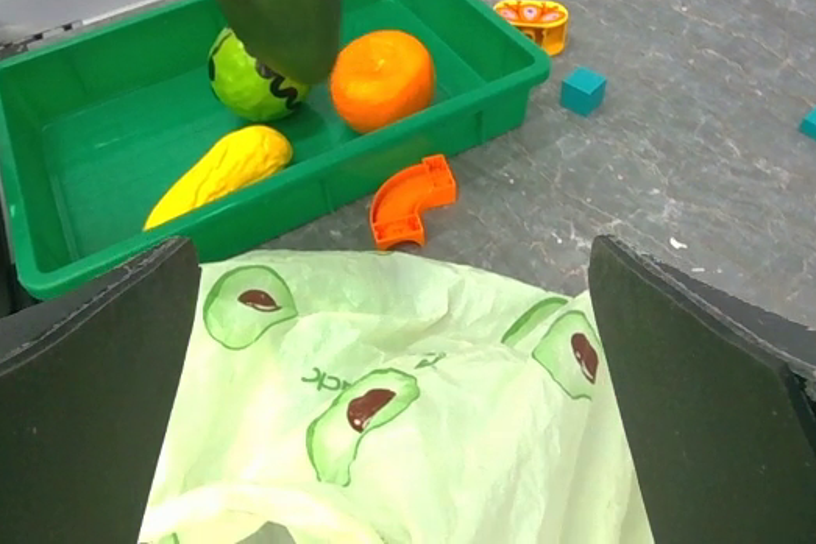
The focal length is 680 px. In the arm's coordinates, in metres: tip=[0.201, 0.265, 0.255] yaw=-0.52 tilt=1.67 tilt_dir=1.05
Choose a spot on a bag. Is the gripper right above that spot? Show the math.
Bag: pixel (395, 407)
Spot straight below the gripper: (414, 468)
Gap right in the image ≈ -0.007 m
Gap up in the image ≈ 0.024 m
Image right, in the arm's axes = (cos(yaw), sin(yaw)) = (cos(-0.52), sin(-0.52)) = (0.868, -0.497)
Image up, in the arm's axes = (-sin(yaw), cos(yaw)) = (0.497, 0.868)
Move = gap right × image right + gap up × image up = -0.007 × (0.868, -0.497) + 0.024 × (0.497, 0.868) = (0.006, 0.024) m
Target = tip + move = (0.201, 0.265) + (0.006, 0.024) = (0.207, 0.289) m
Length of the move = √(0.006² + 0.024²) = 0.025 m
Lined up (within 0.02 m)? 0.025 ≥ 0.02, so no
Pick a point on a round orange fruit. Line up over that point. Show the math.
Round orange fruit: pixel (381, 80)
Spot straight below the gripper: (414, 468)
Gap right in the image ≈ -0.022 m
Gap up in the image ≈ 0.296 m
Image right, in the arm's axes = (cos(yaw), sin(yaw)) = (cos(-0.52), sin(-0.52)) = (0.868, -0.497)
Image up, in the arm's axes = (-sin(yaw), cos(yaw)) = (0.497, 0.868)
Move = gap right × image right + gap up × image up = -0.022 × (0.868, -0.497) + 0.296 × (0.497, 0.868) = (0.128, 0.268) m
Target = tip + move = (0.201, 0.265) + (0.128, 0.268) = (0.329, 0.533) m
Length of the move = √(0.128² + 0.268²) = 0.297 m
Lined up to begin with (within 0.02 m)? 0.297 ≥ 0.02, so no
